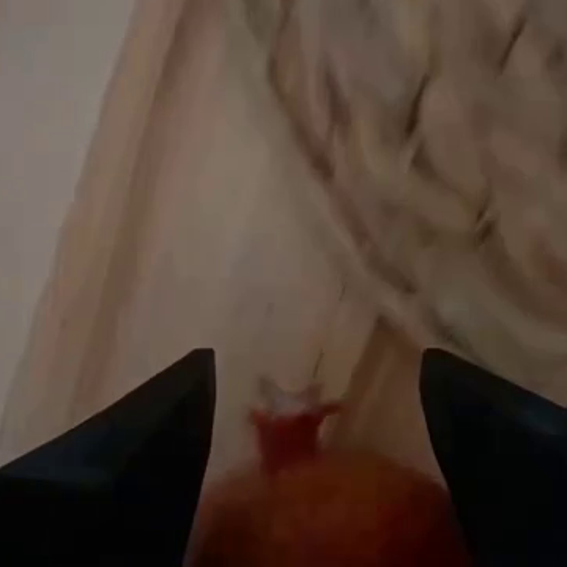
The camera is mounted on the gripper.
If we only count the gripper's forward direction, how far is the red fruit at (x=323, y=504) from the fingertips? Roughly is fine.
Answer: Approximately 1 centimeter.
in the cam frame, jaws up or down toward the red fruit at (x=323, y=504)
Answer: Down.
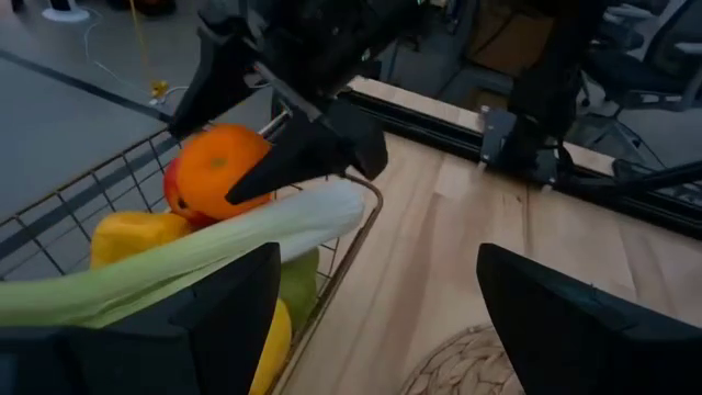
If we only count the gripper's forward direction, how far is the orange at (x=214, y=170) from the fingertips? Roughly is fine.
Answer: Approximately 15 centimeters.
